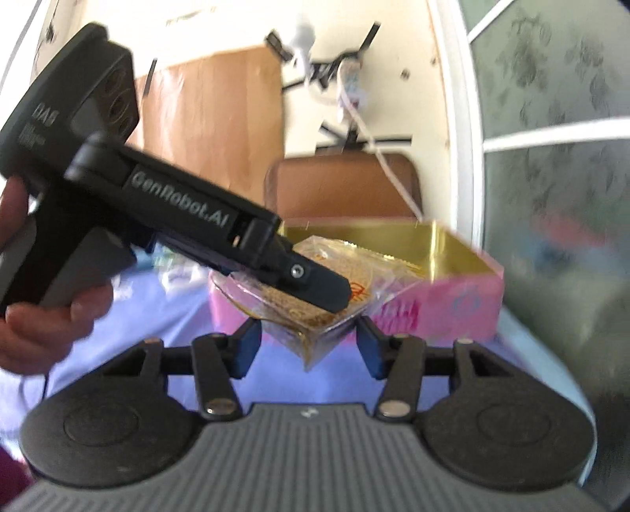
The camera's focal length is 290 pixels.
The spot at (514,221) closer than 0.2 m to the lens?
no

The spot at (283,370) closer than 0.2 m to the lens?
no

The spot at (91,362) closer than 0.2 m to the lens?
no

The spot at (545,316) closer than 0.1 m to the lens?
no

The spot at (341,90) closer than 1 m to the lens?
yes

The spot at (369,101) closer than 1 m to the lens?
yes

